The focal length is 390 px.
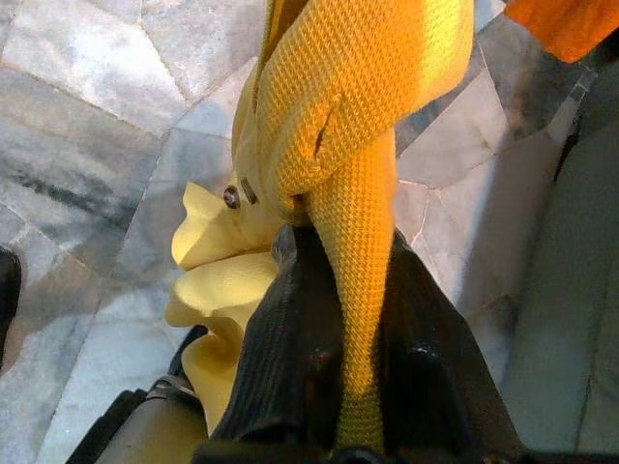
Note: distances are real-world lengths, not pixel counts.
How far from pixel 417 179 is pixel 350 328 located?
29.09 inches

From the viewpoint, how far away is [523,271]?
31.91 inches

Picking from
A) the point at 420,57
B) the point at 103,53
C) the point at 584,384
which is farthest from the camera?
the point at 103,53

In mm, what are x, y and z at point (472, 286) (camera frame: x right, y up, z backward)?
(325, -123, -782)

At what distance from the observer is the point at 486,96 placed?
0.82m

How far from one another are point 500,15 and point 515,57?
0.315 feet

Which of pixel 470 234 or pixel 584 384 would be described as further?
pixel 470 234

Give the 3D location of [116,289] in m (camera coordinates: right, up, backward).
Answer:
(-0.306, -0.101, -0.614)

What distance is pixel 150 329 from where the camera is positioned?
618mm

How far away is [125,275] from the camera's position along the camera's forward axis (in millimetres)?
619

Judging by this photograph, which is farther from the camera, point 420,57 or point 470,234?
point 470,234

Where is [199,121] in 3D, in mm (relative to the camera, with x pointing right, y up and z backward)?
(-190, 179, -670)

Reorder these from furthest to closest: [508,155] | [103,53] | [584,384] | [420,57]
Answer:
[508,155] → [103,53] → [584,384] → [420,57]

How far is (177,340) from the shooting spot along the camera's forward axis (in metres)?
0.62

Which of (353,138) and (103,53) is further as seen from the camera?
(103,53)

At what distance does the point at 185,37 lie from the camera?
679mm

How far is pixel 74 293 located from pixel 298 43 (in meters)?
0.67

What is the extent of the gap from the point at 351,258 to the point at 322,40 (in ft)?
0.11

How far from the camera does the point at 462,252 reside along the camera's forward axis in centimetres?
78.1

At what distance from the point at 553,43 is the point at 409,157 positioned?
299 mm

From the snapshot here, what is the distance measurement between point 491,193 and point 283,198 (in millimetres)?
828

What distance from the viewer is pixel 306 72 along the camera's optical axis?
0.06 m

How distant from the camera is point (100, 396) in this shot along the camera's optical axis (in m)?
0.60
